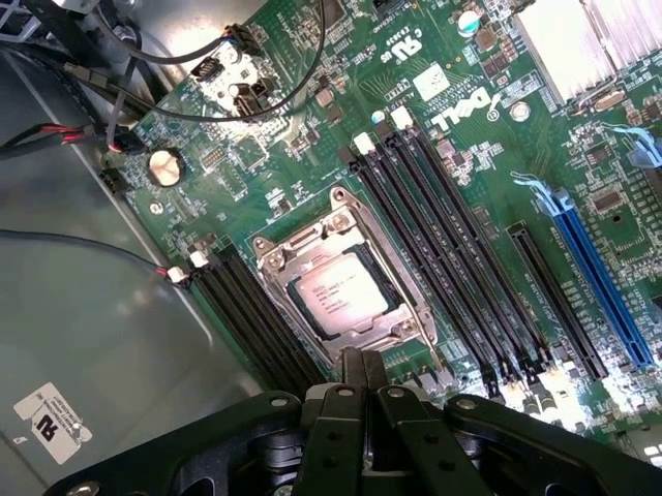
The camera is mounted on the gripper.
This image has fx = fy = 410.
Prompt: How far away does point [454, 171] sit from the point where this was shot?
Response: 19.9 cm

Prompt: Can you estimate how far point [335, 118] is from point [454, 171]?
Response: 6.4 cm

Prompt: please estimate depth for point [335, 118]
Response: 20.4 cm

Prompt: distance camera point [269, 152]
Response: 22.0 cm

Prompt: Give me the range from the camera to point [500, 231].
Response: 20.2 cm

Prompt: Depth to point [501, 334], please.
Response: 21.6 cm

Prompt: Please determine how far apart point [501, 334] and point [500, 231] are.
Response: 5.6 cm

